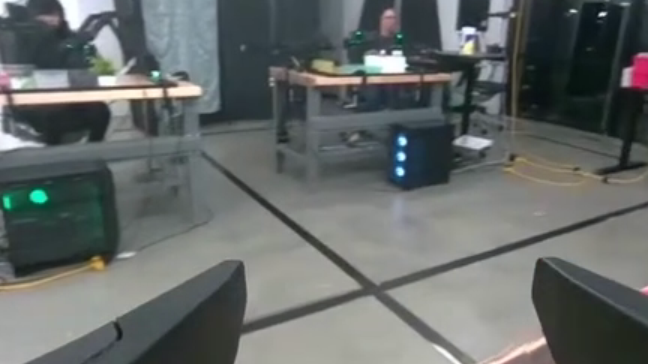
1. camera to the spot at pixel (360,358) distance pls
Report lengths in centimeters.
183.0
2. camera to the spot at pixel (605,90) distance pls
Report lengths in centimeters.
468.1
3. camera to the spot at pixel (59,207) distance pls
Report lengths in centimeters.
244.6
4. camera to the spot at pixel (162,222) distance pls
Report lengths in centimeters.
301.5
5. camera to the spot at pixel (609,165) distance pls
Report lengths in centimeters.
418.5
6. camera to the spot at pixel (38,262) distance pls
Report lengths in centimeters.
247.5
